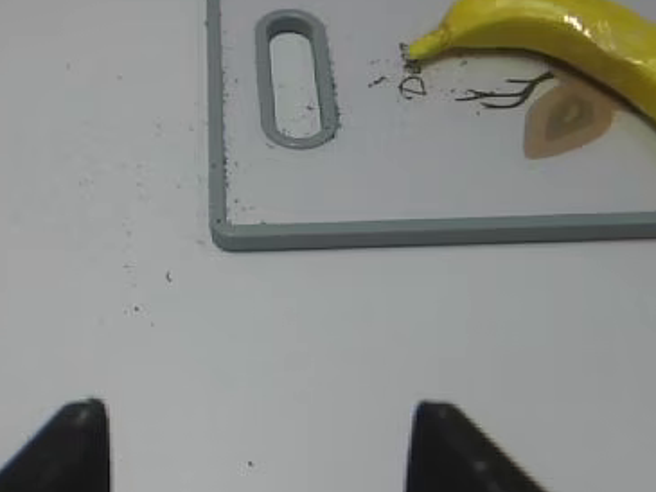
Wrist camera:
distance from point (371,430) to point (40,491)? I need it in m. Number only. 0.278
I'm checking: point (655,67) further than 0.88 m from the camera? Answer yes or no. no
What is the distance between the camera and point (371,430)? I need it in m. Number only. 0.359
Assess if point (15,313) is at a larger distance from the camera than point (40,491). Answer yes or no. yes
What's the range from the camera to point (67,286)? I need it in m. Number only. 0.397
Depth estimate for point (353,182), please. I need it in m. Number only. 0.436
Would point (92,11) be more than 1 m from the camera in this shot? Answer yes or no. no
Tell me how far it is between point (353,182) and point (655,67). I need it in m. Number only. 0.155
